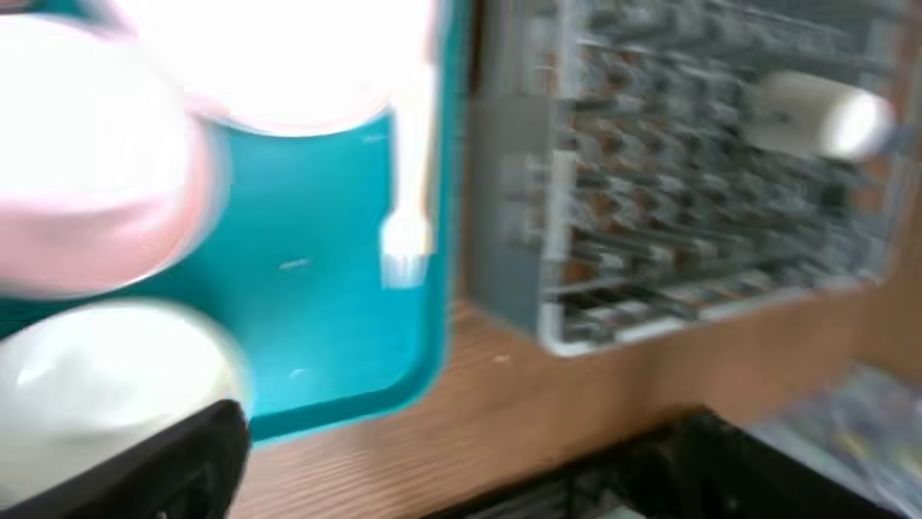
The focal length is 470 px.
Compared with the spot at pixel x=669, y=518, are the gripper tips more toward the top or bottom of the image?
Top.
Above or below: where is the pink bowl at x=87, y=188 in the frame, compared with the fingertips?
Above.
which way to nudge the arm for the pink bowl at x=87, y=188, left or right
Left.
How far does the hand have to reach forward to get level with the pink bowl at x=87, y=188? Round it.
16 cm.
